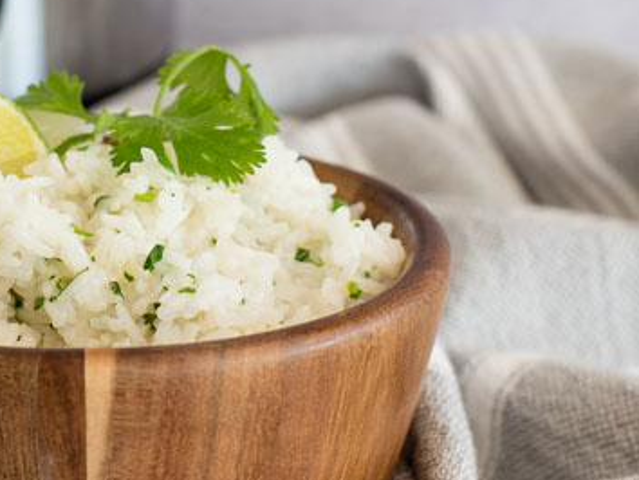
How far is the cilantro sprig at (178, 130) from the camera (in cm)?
101.1
